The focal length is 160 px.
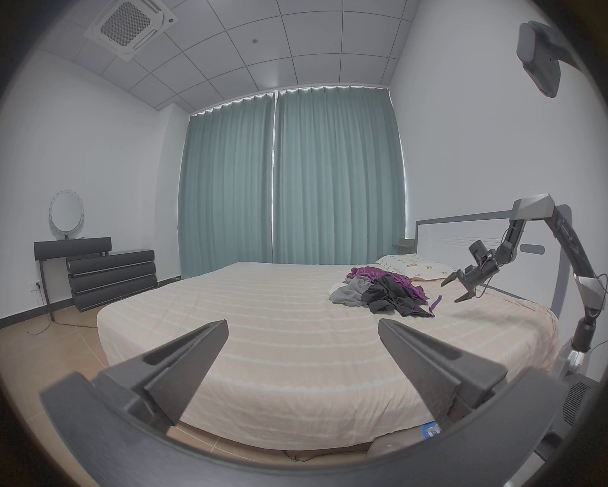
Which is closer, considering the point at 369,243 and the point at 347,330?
the point at 347,330

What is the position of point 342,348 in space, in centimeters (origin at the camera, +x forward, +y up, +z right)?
(41.5, -30.2, 11.3)

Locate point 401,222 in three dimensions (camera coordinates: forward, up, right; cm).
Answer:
(186.9, 26.9, 123.2)

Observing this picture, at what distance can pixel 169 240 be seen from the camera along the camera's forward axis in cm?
209.8

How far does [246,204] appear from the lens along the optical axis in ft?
6.802

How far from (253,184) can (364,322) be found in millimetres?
2045

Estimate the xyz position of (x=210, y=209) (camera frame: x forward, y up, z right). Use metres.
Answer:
(2.152, 0.492, -1.351)

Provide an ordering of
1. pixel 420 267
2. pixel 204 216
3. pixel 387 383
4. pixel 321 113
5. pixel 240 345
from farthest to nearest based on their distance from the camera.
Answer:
pixel 204 216, pixel 321 113, pixel 420 267, pixel 240 345, pixel 387 383

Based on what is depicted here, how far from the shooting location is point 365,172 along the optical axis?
6.132 ft

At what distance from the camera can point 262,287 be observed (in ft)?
3.103

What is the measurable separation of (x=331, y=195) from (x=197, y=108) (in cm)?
280.7

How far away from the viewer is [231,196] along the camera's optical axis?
2094 mm

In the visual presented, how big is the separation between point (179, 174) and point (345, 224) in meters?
2.714

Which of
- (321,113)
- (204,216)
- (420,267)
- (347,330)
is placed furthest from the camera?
(204,216)

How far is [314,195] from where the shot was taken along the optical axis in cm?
195.9

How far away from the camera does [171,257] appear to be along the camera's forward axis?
2126 mm

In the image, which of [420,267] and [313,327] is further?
[420,267]

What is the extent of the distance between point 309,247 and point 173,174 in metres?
2.431

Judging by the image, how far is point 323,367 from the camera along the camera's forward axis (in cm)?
34.5

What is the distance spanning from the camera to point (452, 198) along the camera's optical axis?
38.73 inches

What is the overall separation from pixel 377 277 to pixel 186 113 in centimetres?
371.3

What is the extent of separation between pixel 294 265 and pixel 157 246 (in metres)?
2.053

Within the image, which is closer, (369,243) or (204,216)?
(369,243)
